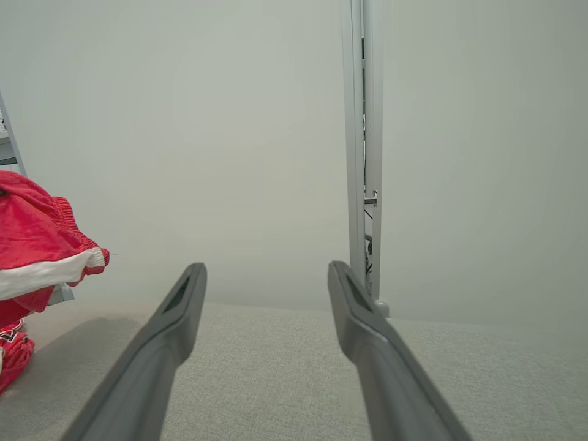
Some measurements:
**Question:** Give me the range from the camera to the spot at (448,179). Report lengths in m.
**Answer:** Approx. 0.625 m

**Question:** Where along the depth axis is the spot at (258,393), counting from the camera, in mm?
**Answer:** Approx. 292 mm

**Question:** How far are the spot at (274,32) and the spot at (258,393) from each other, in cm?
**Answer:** Approx. 64.5 cm

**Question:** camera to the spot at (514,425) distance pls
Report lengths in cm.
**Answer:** Approx. 25.1 cm

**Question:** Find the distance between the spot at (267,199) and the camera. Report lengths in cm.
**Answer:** Approx. 71.3 cm

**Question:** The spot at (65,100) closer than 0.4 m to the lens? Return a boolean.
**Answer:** False

